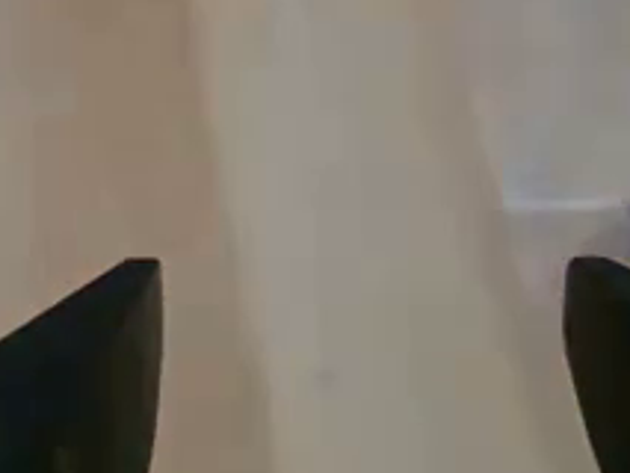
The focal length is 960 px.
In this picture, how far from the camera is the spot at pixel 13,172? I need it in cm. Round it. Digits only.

22

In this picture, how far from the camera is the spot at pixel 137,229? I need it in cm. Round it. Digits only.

21

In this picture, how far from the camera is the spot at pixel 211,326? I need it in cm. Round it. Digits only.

20

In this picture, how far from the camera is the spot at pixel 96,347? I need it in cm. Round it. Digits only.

8

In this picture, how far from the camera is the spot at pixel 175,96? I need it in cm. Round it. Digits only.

23

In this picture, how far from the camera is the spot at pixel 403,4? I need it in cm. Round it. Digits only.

24

